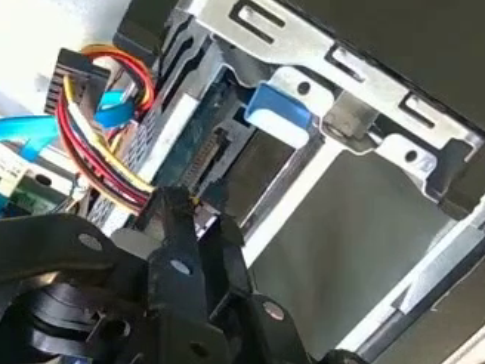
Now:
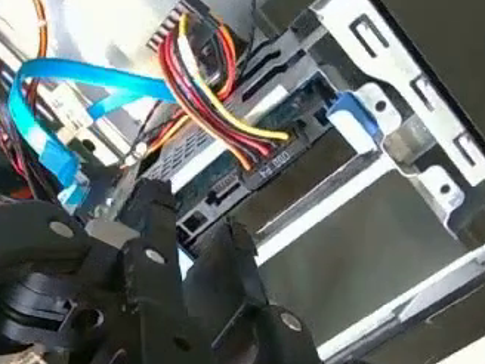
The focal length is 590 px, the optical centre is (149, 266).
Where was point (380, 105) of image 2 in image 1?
[303, 87]
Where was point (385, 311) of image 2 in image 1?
[386, 304]
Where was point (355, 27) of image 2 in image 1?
[237, 15]
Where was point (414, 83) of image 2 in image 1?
[330, 56]
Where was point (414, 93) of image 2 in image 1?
[334, 68]
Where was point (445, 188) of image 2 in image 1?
[411, 155]
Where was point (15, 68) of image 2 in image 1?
out of view
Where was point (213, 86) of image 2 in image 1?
[133, 97]
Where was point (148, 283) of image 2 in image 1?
on the gripper
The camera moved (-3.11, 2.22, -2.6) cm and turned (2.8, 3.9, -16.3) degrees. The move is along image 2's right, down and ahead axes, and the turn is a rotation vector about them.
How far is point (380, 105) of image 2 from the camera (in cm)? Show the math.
In image 1: (303, 87)
Lens distortion: small
Without the rotation = (303, 87) rotated by (-2.8, -3.9, 16.3) degrees = (298, 164)
Shift in x = 298 − 380 = -82 px
Pixels from centre = 298 − 149 = 149 px
Depth = (focal length × move right − pixels from centre × move ahead) / shift = (590 × (-3.11) − 149 × (-2.6)) / (-82) = (-1834.9 − (-387.4)) / (-82) = -1447.5 / (-82) = 17.7 cm
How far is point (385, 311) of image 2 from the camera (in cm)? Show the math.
In image 1: (386, 304)
Lens distortion: small
Without the rotation = (386, 304) rotated by (-2.8, -3.9, 16.3) degrees = (319, 390)
Shift in y = 390 − 311 = 79 px
Pixels from centre = 390 − 266 = 124 px
Depth = (focal length × move down − pixels from centre × move ahead) / shift = (590 × 2.22 − 124 × (-2.6)) / 79 = (1309.8 − (-322.4)) / 79 = 1632.2 / 79 = 20.7 cm
